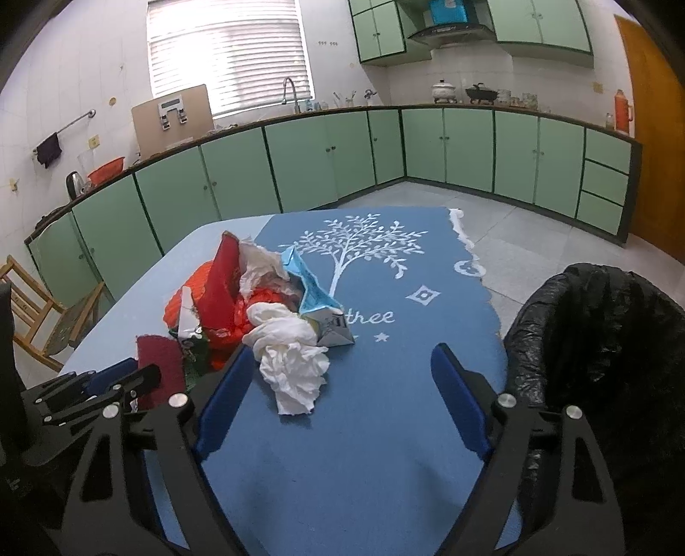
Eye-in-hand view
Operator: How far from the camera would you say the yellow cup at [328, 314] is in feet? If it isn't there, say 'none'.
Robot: none
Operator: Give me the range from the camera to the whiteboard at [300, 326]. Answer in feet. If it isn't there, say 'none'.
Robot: none
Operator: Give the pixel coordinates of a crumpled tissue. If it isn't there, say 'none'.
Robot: [296, 367]
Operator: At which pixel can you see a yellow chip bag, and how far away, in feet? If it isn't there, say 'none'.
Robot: none
